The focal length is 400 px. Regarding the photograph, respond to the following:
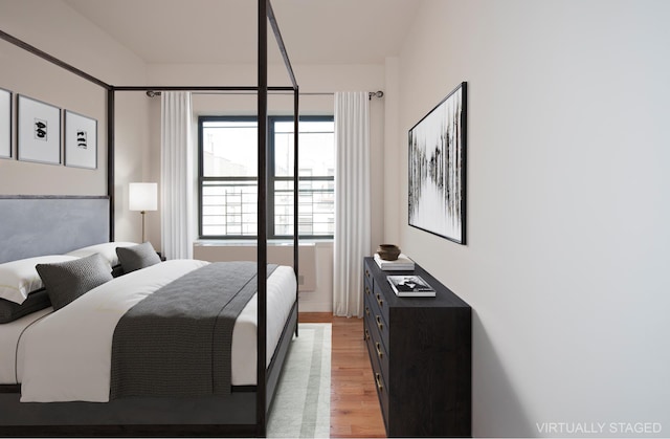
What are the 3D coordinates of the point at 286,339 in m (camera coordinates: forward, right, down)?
(2.83, -0.34, 0.85)

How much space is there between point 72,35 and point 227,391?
3098mm

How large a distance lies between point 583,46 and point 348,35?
2913 millimetres

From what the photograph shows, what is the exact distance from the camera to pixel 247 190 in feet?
15.6

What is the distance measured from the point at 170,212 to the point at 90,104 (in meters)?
1.31

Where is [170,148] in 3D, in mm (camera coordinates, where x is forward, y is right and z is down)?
(4277, -1751, -756)

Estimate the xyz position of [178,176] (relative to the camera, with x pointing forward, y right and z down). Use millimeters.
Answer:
(4270, -1659, -455)

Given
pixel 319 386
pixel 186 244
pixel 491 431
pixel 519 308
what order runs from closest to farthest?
pixel 519 308 < pixel 491 431 < pixel 319 386 < pixel 186 244

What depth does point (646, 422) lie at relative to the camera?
95 cm

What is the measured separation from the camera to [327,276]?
15.1ft

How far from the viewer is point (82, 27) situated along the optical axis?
3.35 meters

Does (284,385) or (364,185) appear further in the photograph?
(364,185)

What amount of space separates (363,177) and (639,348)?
11.6 feet

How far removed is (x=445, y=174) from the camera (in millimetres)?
2498

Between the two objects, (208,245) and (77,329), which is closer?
(77,329)

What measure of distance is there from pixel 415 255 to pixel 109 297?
2339 mm

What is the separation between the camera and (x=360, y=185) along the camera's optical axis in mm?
4379

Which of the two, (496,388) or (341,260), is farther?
(341,260)

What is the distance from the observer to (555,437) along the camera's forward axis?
50.9 inches

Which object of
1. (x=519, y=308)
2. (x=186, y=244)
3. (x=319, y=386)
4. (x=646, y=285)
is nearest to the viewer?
(x=646, y=285)

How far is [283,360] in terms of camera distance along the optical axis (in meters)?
2.73

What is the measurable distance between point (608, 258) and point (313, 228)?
3791 mm

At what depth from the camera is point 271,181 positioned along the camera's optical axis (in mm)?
4734
